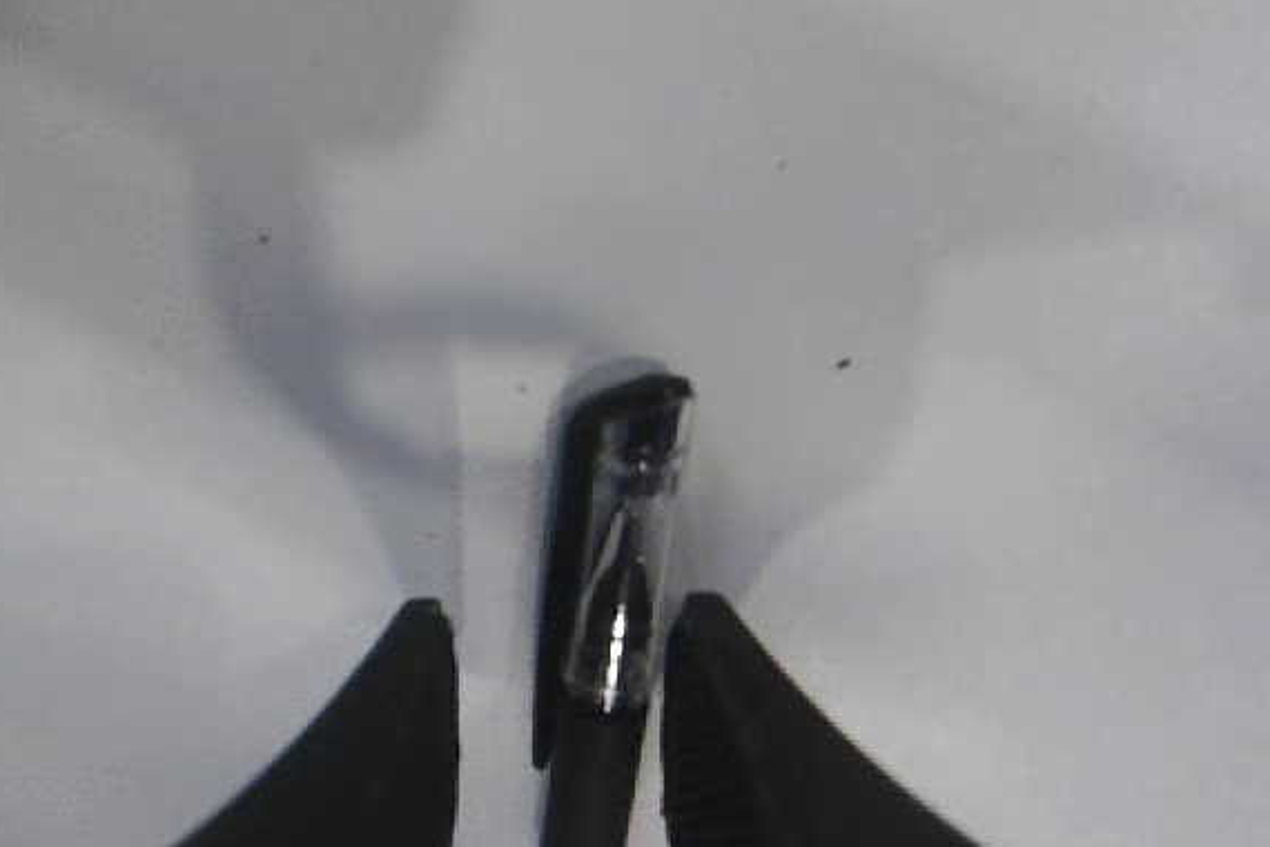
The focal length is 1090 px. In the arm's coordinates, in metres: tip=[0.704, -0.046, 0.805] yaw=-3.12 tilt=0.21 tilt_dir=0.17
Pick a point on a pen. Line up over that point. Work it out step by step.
Pen: at (616, 620)
Where the gripper would land: (551, 627)
Offset right in the image ≈ 0.008 m
Offset up in the image ≈ 0.003 m
Image right, in the arm's axes = (cos(yaw), sin(yaw)) = (cos(-3.12), sin(-3.12)) = (-1.000, -0.022)
Image up, in the arm's axes = (-sin(yaw), cos(yaw)) = (0.022, -1.000)
Move = offset right · image right + offset up · image up = 0.008 · (-1.000, -0.022) + 0.003 · (0.022, -1.000) = (-0.008, -0.003) m
New position = tip + move = (0.704, -0.046) + (-0.008, -0.003) = (0.696, -0.049) m
Distance to move = √((-0.008)² + (-0.003)²) = 0.009 m
Lined up already (within 0.02 m)? 0.009 < 0.02, so yes
